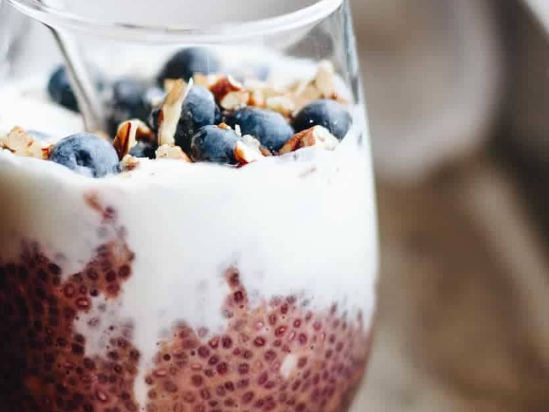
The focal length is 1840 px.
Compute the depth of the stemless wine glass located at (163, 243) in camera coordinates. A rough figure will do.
0.37 m.
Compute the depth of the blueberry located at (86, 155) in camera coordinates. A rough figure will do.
0.38 m.
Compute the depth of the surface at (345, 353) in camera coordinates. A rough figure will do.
0.40 m.
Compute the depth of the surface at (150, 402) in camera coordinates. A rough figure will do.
0.38 m.
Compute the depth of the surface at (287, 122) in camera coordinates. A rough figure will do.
0.39 m.
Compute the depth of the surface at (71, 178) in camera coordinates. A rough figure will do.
0.37 m.
